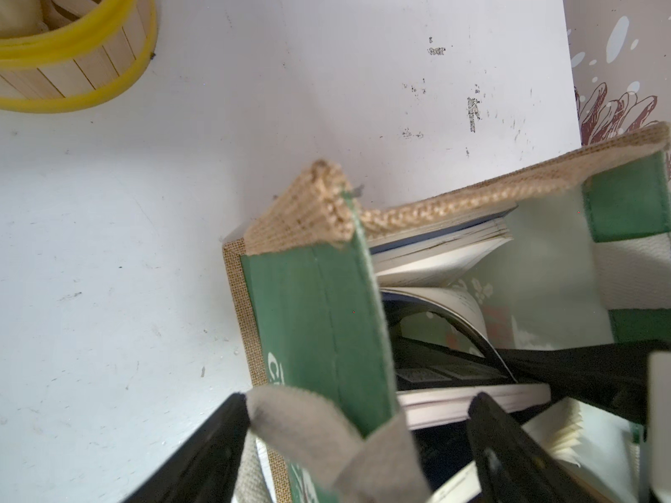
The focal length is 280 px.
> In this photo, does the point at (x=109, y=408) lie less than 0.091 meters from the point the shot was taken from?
No.
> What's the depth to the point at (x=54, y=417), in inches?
Approximately 8.5 inches.
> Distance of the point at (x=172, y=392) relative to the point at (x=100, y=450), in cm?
Approximately 5.5 centimeters.
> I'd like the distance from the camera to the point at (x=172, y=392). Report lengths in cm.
Approximately 24.3 centimeters.
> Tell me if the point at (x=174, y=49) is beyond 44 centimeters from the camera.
No.
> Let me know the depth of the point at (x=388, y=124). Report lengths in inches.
Approximately 12.9 inches.
